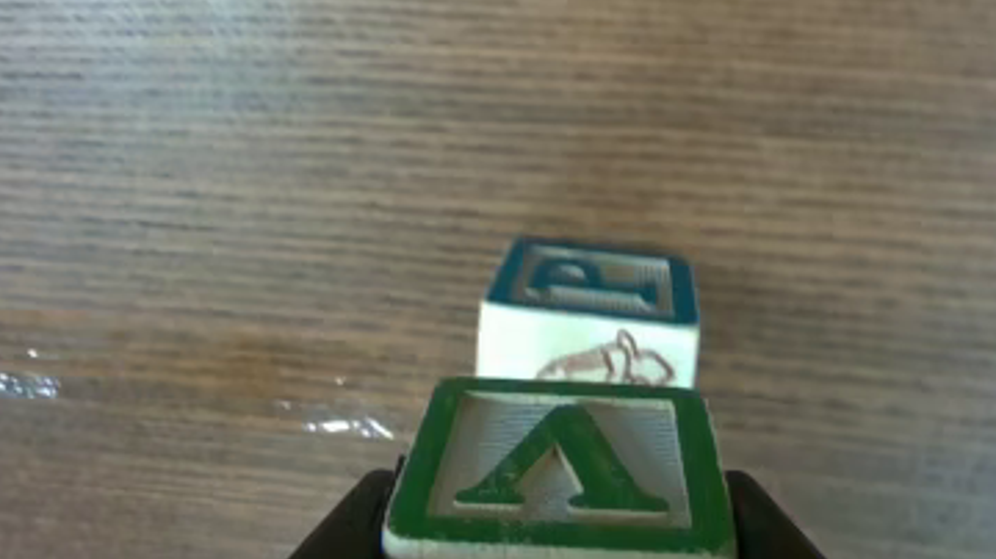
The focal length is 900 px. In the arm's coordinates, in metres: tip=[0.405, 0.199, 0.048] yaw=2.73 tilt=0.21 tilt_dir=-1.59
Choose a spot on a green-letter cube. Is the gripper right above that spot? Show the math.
Green-letter cube: at (568, 460)
Going straight down, the gripper lands at: (556, 515)
Error right in the image ~ 0.002 m
Error up in the image ~ 0.008 m
Image right, in the arm's axes = (cos(yaw), sin(yaw)) = (cos(2.73), sin(2.73)) = (-0.916, 0.400)
Image up, in the arm's axes = (-sin(yaw), cos(yaw)) = (-0.400, -0.916)
Move = error right * image right + error up * image up = 0.002 * (-0.916, 0.400) + 0.008 * (-0.400, -0.916) = (-0.005, -0.007) m
New position = tip + move = (0.405, 0.199) + (-0.005, -0.007) = (0.400, 0.192) m
Distance to move = sqrt((-0.005)**2 + (-0.007)**2) = 0.009 m
Lined up (within 0.02 m)? 0.009 < 0.02, so yes
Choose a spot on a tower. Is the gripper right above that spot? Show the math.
Tower: at (590, 314)
Going straight down, the gripper lands at: (556, 515)
Error right in the image ~ 0.001 m
Error up in the image ~ 0.009 m
Image right, in the arm's axes = (cos(yaw), sin(yaw)) = (cos(2.73), sin(2.73)) = (-0.916, 0.400)
Image up, in the arm's axes = (-sin(yaw), cos(yaw)) = (-0.400, -0.916)
Move = error right * image right + error up * image up = 0.001 * (-0.916, 0.400) + 0.009 * (-0.400, -0.916) = (-0.005, -0.008) m
New position = tip + move = (0.405, 0.199) + (-0.005, -0.008) = (0.400, 0.191) m
Distance to move = sqrt((-0.005)**2 + (-0.008)**2) = 0.009 m
Lined up (within 0.02 m)? 0.009 < 0.02, so yes
